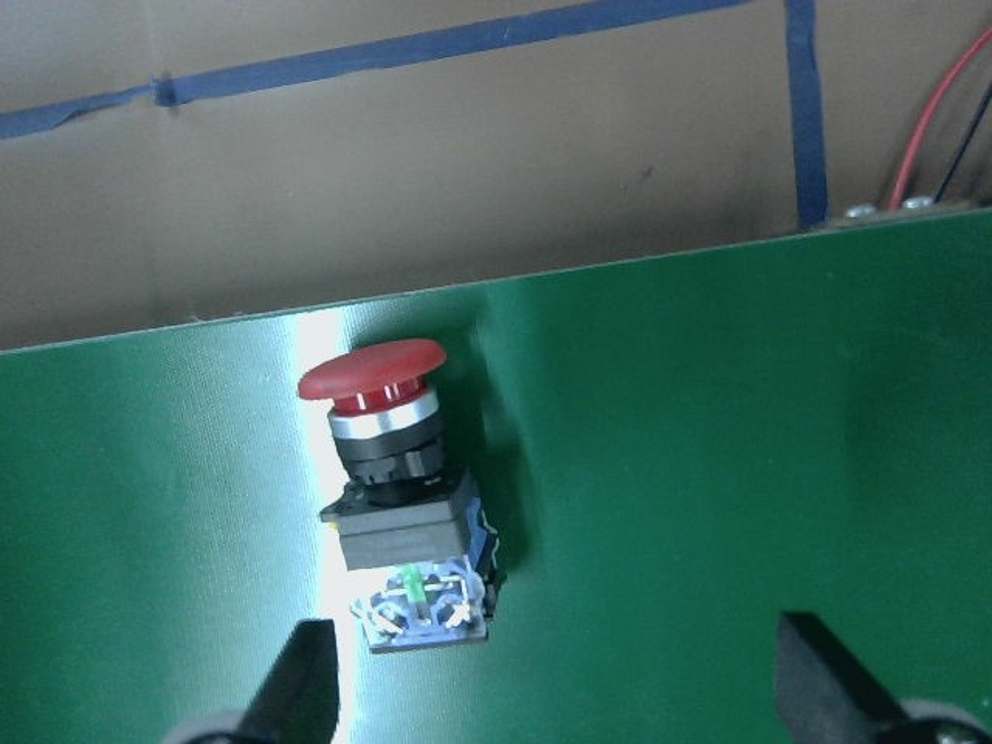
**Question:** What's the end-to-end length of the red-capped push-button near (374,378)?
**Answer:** 38 mm

